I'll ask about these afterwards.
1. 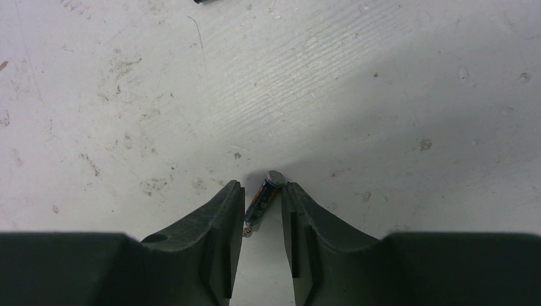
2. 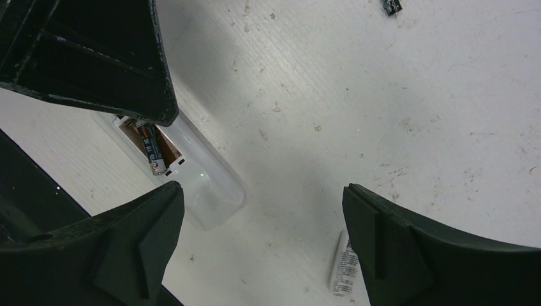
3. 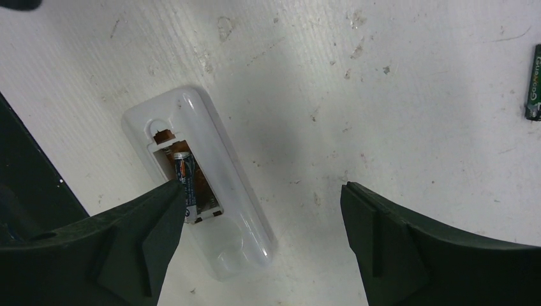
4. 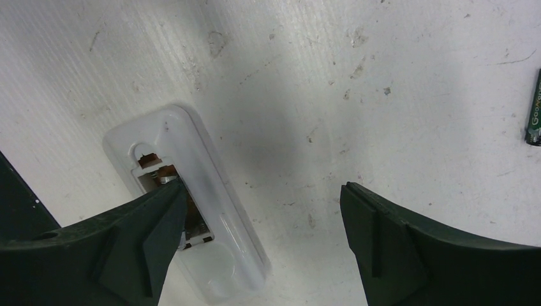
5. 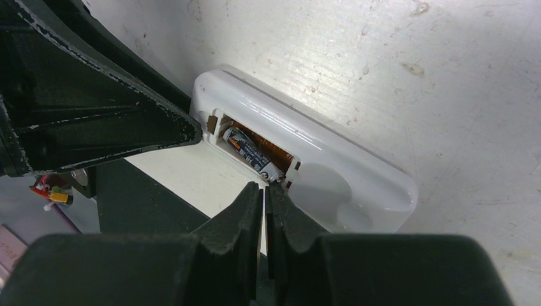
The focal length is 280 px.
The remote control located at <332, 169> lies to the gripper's right.
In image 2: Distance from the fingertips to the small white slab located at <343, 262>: 0.14 m.
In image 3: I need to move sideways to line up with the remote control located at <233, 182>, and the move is 0.02 m left.
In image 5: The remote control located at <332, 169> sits 0.13 m from the camera.
